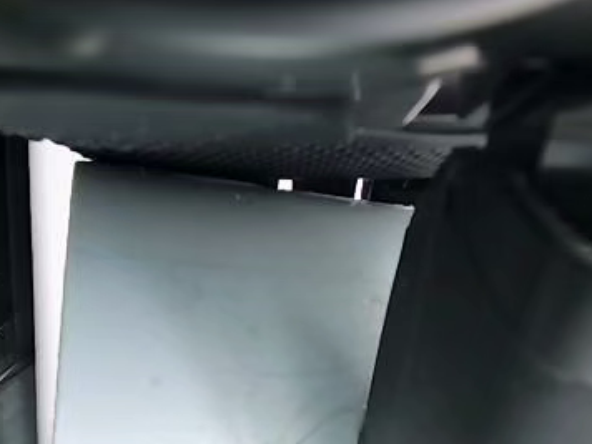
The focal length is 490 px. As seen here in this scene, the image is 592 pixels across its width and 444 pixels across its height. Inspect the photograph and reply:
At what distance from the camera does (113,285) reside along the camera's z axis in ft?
0.280

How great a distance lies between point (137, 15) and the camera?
45mm

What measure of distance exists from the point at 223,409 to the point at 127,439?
0.060ft

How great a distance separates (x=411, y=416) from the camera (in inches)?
2.33

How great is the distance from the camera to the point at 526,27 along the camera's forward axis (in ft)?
0.147

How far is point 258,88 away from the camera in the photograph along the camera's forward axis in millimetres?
50

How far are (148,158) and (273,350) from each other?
0.039 m

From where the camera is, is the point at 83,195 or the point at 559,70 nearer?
the point at 559,70

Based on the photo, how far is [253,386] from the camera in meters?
0.084

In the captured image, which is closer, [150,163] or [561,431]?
[561,431]

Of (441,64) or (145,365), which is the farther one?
(145,365)

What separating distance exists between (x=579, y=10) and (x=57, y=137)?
6.0 cm

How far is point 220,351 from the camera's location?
0.280ft

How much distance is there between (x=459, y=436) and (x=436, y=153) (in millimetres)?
37

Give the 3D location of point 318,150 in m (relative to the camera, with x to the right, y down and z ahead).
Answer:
(0.003, -0.009, 0.070)

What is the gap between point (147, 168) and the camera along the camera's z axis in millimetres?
91

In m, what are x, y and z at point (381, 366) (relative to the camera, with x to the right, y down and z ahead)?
(0.013, 0.021, 0.069)

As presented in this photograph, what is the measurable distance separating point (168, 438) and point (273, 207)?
0.047 m

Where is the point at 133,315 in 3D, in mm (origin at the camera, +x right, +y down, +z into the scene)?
(-29, 16, 85)

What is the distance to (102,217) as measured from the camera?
0.291ft

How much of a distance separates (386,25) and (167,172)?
56 millimetres
